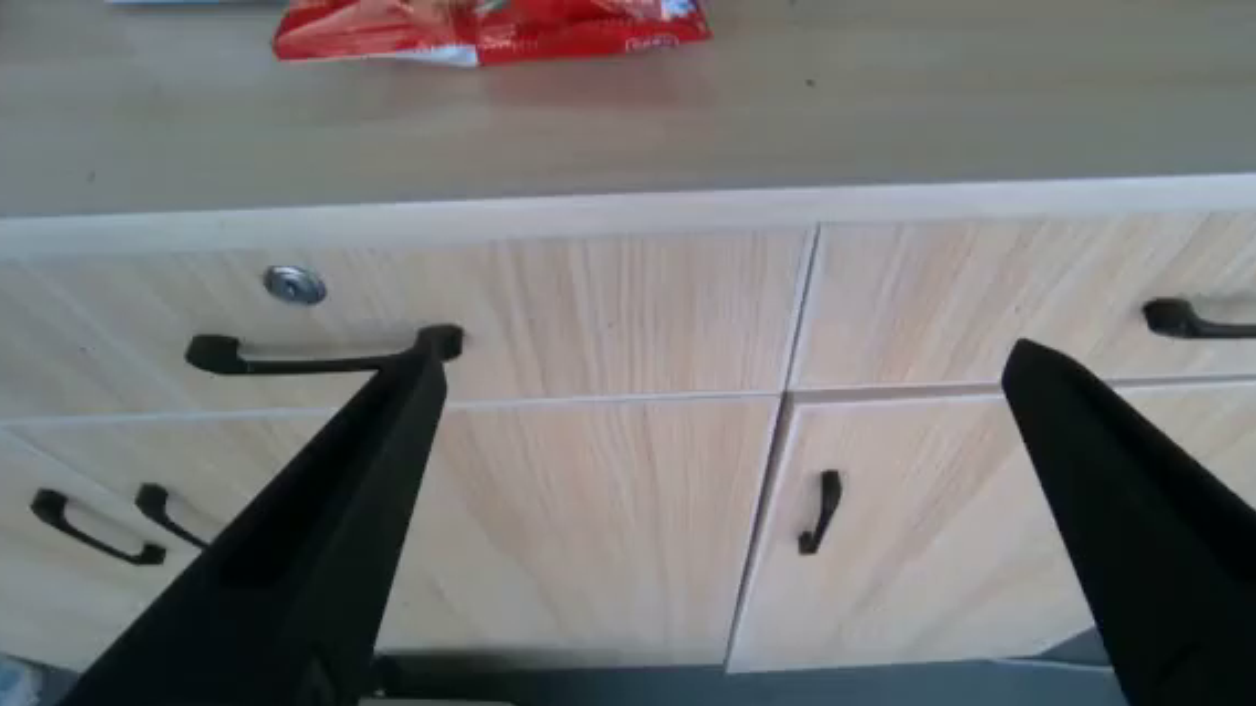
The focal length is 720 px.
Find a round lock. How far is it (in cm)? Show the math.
Pixel: (292, 284)
Opposite edges: (264, 285), (323, 285)
Span in pixels = 323 - 264 = 59 px
Real span ≈ 2.4 cm
Distance = focal length × real span / span in pixels = 720 × 2.4 / 59 = 29.3 cm
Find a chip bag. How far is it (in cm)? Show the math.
Pixel: (445, 32)
Opposite edges: (277, 33), (708, 33)
Span in pixels = 708 - 277 = 431 px
Real span ≈ 17.0 cm
Distance = focal length × real span / span in pixels = 720 × 17.0 / 431 = 28.4 cm
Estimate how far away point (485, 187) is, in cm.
26.7
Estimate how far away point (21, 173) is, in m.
0.260
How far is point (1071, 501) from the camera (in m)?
0.105
